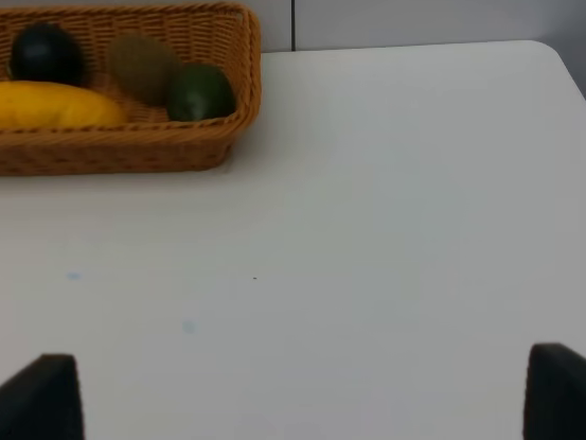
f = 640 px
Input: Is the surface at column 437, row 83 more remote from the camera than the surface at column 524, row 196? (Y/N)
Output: Y
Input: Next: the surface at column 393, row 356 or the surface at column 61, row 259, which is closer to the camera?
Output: surface at column 393, row 356
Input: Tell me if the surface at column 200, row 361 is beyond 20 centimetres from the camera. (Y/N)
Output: Y
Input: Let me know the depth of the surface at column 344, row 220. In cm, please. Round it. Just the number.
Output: 48
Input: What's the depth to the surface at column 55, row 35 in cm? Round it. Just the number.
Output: 56
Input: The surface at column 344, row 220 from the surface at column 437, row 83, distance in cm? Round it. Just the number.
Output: 20
